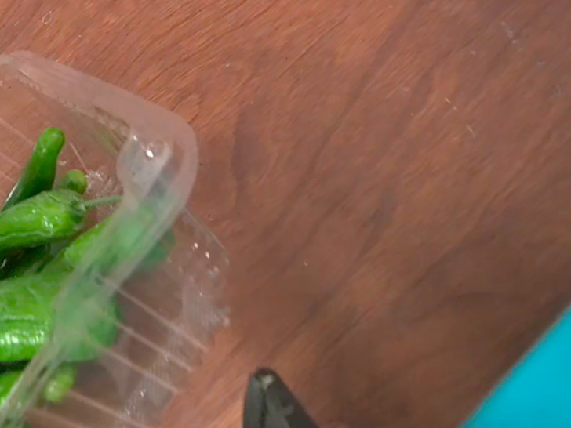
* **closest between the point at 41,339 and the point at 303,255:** The point at 41,339
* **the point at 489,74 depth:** 218 millimetres
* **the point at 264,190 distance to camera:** 210 millimetres
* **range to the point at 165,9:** 227 millimetres
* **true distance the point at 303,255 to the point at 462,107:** 77 millimetres
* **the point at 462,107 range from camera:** 216 millimetres
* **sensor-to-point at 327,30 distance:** 224 millimetres
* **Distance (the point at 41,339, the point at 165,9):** 144 millimetres
